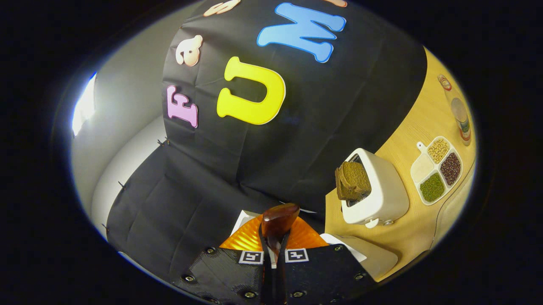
Q1. Is the spoon seen at 280,220 nearer than 20 cm to the camera or not? (Y/N)
A1. Y

Q2. Of the two, the surface at 298,85 and the surface at 274,212, which one is farther back?
A2. surface at 298,85

Q3. Compute the depth of the surface at 261,126 in camera coordinates. Give it in cm. No need to be exact. Just the number.
A3. 57

Q4. I'd like the distance from the camera to the surface at 232,84. Give it in cm. No need to be exact. Just the number.
A4. 49

Q5. Depth reading at the white toaster seen at 382,195 in cm? No need to be exact. Just the number.
A5. 20

Q6. How much distance separates the camera from the surface at 172,145 in cm? No need to be exact. Just the number.
A6. 77

